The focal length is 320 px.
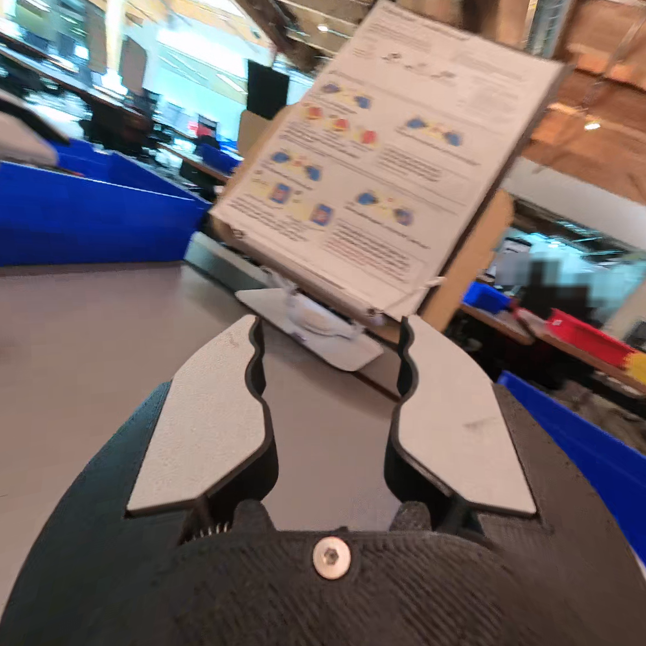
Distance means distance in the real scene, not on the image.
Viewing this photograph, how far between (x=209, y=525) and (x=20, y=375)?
0.248 metres

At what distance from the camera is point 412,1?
4389 millimetres

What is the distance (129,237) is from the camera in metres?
0.424

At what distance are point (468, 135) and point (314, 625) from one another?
0.499m

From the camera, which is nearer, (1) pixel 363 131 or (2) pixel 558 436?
(2) pixel 558 436

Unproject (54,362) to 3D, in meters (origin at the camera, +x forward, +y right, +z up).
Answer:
(0.248, -0.206, -0.032)

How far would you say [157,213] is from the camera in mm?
436

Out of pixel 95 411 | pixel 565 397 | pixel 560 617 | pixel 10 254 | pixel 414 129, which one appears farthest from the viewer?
pixel 565 397

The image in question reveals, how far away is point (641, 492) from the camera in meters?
0.314

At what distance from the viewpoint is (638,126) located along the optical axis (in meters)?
3.912

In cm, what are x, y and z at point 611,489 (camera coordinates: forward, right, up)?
(32.7, 31.4, -18.3)

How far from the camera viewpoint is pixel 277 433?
0.277m

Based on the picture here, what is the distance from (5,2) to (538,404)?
7.049 meters

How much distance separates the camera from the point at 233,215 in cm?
41.6

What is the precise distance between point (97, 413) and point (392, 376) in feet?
1.222

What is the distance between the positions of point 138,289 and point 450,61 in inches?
20.57

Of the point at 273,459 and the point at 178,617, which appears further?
the point at 273,459

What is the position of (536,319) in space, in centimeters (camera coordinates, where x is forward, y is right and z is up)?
(183.6, 126.6, 0.8)

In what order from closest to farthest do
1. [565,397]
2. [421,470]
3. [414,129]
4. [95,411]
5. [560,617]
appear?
[560,617]
[421,470]
[95,411]
[414,129]
[565,397]

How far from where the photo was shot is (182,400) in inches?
3.33

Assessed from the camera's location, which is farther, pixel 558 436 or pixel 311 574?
pixel 558 436

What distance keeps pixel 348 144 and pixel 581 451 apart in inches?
18.31

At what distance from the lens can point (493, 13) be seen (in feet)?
9.839
